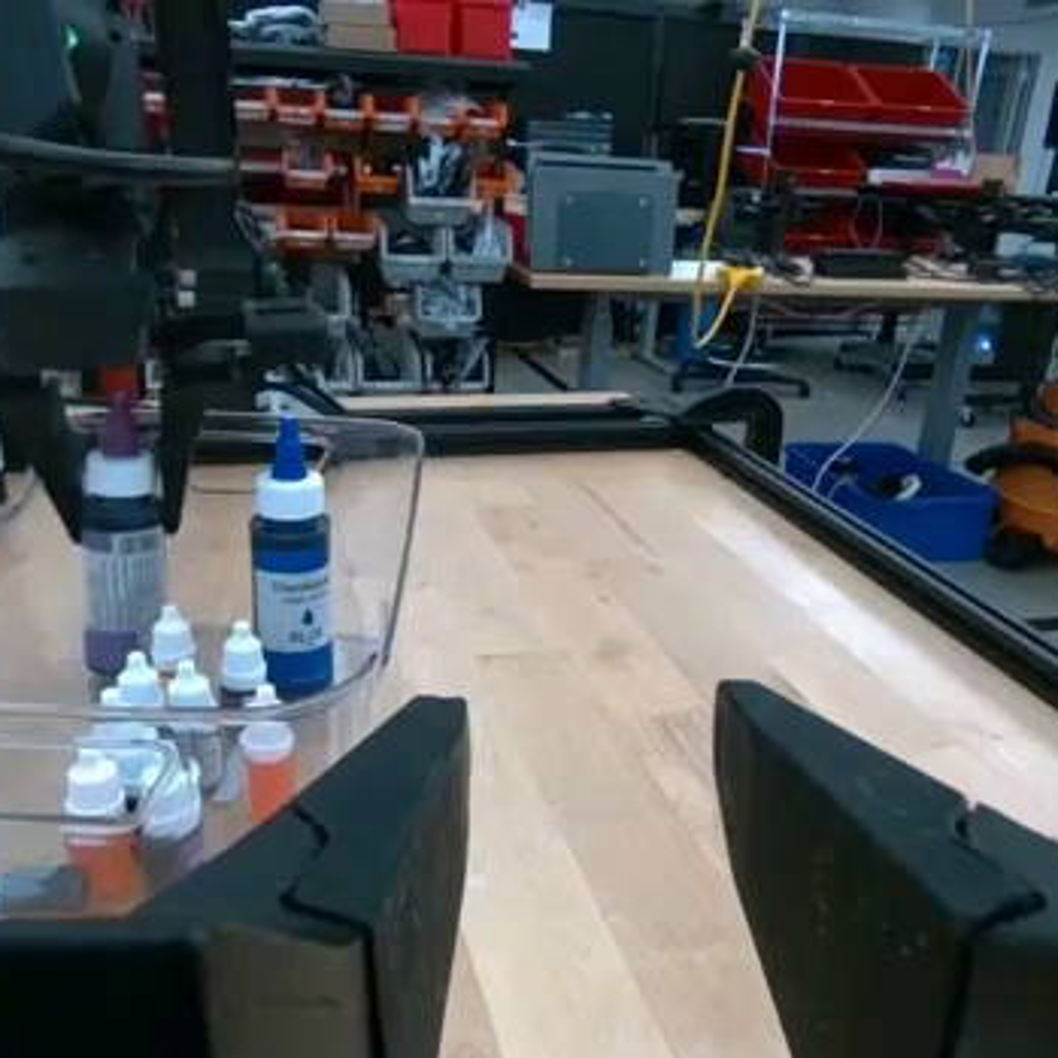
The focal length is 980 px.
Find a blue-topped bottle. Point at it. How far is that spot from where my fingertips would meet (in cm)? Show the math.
Where the fingertips would meet: pixel (594, 717), depth ≈ 10.9 cm
Blue-topped bottle: pixel (289, 525), depth ≈ 34.6 cm
Ahead = object depth - fingertip depth = 34.6 - 10.9 = 23.7 cm
Right of the fingertips ≈ -8.5 cm
Down from the fingertips ≈ -2.7 cm
Total distance = √(ahead² + right² + down²) = √(23.7² + (-8.5)² + (-2.7)²) = 25.3 cm
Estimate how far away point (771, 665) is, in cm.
47.3
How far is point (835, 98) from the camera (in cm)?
359.2
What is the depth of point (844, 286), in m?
2.48
